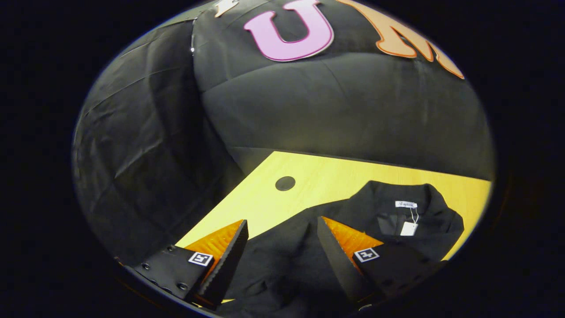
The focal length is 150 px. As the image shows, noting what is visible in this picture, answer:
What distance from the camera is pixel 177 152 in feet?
1.986

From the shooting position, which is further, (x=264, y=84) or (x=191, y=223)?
(x=191, y=223)

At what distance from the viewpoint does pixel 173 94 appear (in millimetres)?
443

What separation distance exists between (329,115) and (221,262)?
449 mm

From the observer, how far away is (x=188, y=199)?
706mm

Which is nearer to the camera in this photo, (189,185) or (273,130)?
(273,130)

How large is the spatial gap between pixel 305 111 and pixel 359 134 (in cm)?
18.3

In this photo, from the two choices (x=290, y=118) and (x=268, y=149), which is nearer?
(x=290, y=118)

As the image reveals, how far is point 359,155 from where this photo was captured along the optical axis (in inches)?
16.72

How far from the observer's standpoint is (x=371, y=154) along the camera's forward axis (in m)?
0.392

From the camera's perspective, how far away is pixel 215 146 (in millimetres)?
767

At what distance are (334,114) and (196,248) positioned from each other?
17.77 inches

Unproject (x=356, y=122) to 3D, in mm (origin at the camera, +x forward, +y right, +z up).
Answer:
(352, 225, 164)

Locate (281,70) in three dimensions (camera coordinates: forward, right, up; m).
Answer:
(0.328, 0.010, 0.338)

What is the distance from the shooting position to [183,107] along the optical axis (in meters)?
0.530

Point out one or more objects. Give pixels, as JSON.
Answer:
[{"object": "yellow table", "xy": [318, 176]}, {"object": "black garment", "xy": [309, 247]}, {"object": "white tag", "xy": [408, 228]}]

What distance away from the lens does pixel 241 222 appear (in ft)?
0.459

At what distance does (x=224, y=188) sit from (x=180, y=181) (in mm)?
297
